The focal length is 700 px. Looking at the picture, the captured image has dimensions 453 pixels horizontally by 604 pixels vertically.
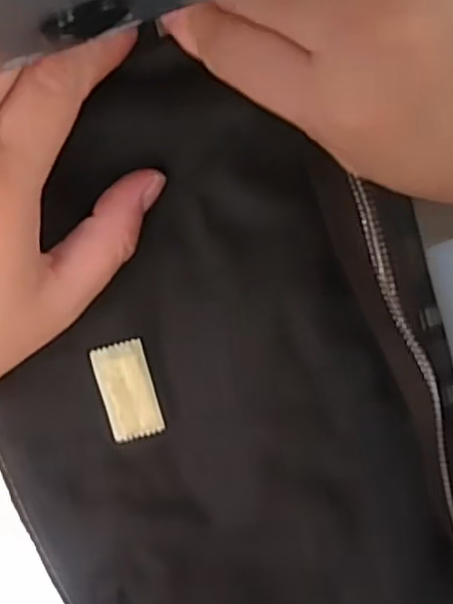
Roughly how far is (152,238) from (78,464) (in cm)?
8.3

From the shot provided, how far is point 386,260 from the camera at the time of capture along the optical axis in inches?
9.46

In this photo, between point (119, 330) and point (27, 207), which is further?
point (119, 330)

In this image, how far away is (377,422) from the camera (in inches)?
9.52

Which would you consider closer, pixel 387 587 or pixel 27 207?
pixel 27 207

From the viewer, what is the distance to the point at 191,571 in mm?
245

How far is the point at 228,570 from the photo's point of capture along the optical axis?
0.25m

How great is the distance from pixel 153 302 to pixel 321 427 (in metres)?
0.07

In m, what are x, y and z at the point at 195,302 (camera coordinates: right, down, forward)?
(-0.011, 0.000, 0.240)

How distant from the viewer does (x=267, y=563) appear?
249 mm

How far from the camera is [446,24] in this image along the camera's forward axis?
0.559 feet

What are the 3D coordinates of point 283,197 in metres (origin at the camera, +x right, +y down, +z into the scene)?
(0.019, -0.035, 0.236)

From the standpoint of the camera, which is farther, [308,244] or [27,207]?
[308,244]

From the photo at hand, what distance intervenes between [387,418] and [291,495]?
0.04 metres

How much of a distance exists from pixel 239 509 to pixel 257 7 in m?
0.16

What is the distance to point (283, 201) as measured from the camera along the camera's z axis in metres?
0.24

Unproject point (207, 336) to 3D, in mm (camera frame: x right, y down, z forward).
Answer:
(-7, 12, 240)

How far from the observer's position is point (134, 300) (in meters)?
0.24

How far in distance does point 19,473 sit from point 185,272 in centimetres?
9.2

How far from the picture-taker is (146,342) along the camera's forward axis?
238mm

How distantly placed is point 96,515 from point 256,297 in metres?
0.10
